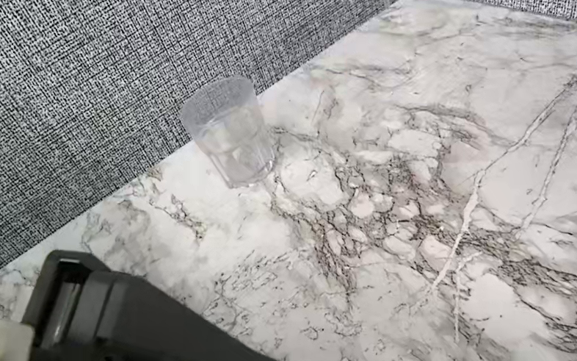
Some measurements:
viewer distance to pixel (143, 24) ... 66.9 cm
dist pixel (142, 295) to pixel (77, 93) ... 56.9 cm
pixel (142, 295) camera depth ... 15.2 cm
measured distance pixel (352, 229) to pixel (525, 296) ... 15.8 cm
